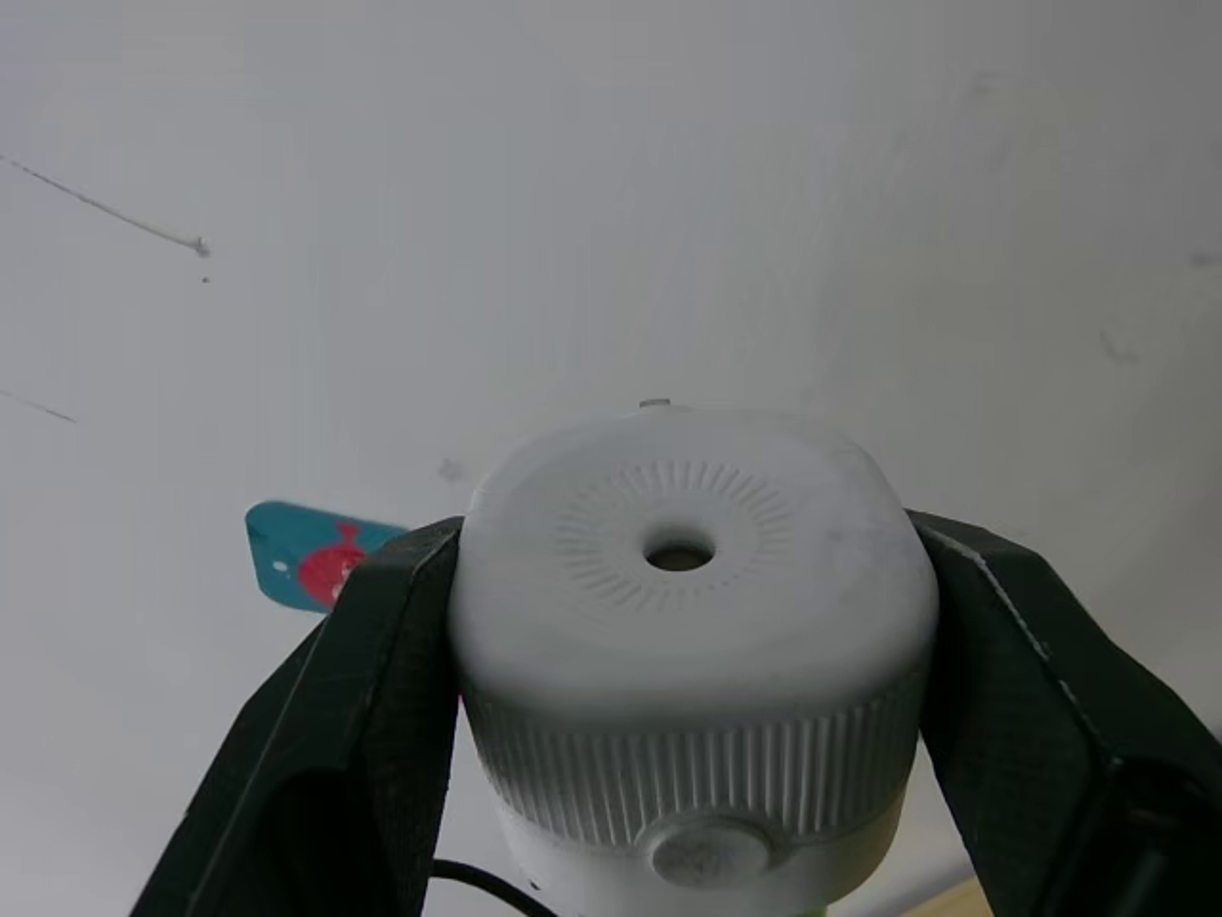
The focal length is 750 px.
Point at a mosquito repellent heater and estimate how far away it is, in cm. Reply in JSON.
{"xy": [694, 606], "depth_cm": 7.6}
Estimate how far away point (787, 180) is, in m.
0.257
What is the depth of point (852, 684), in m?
0.070
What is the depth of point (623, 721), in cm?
7.1
